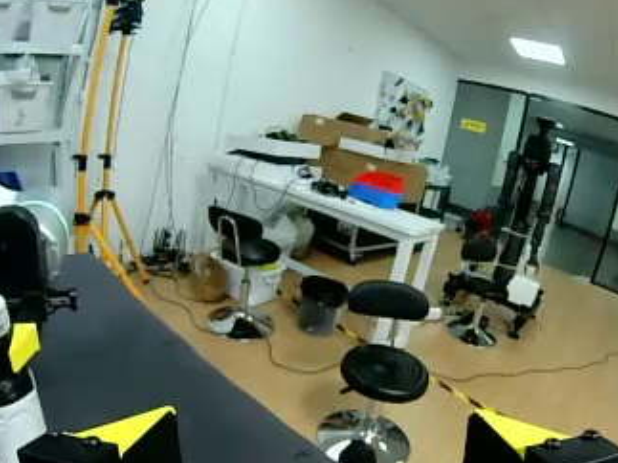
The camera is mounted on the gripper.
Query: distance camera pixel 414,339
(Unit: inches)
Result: 90.0 inches
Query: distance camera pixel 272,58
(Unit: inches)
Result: 114.9 inches
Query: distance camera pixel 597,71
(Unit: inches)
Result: 128.8 inches
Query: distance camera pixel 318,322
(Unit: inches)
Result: 84.4 inches
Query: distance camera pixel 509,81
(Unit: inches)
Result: 181.9 inches
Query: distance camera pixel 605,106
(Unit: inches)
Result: 149.8 inches
